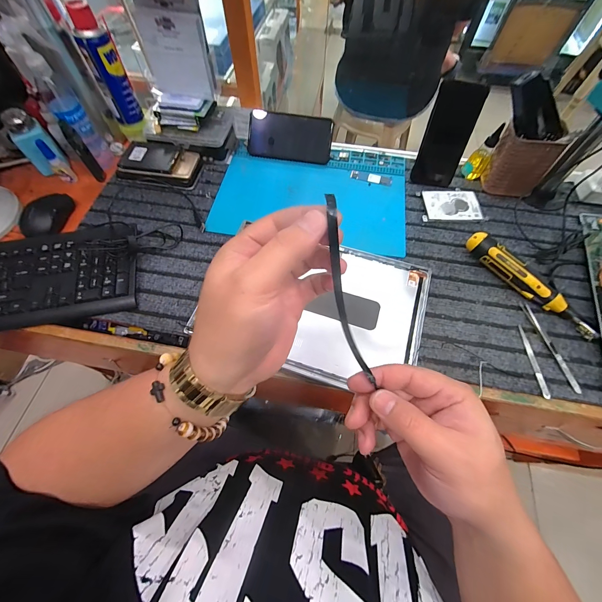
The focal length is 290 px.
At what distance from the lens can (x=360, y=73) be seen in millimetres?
1056

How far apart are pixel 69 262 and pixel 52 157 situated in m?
0.219

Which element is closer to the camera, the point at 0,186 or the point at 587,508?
the point at 0,186

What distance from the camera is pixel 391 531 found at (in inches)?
13.28

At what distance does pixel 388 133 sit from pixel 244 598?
4.773 feet

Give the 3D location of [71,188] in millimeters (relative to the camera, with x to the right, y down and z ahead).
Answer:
(-442, -217, 564)

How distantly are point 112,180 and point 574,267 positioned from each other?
0.836 metres

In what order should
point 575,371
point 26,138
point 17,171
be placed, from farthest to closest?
point 17,171
point 26,138
point 575,371

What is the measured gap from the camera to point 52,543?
0.207 metres

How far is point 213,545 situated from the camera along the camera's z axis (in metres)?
0.250

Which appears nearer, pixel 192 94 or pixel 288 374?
pixel 288 374

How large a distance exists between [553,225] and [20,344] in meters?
1.759

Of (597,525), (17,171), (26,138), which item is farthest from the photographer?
(597,525)

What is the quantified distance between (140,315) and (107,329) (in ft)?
0.666

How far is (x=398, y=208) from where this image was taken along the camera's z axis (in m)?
0.529

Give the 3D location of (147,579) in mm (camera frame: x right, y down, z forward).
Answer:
(-115, 209, 220)

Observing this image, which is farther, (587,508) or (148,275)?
(587,508)

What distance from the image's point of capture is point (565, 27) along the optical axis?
1.647 metres

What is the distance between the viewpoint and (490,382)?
15.56 inches

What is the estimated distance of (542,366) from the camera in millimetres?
405

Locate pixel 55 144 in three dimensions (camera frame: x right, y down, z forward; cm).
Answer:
(-46.5, -29.6, 55.5)

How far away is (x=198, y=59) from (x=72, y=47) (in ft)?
0.663

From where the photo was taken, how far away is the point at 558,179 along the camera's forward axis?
518 millimetres
